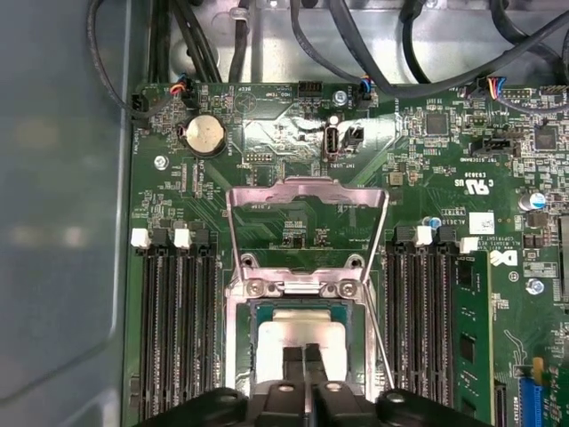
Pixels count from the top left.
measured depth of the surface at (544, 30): 171 millimetres.
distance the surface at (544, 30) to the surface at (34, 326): 254 millimetres.
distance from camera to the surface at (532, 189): 184 millimetres.
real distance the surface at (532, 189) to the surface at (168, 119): 197 millimetres.
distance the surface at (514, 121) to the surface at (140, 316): 222 millimetres.
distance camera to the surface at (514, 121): 187 millimetres.
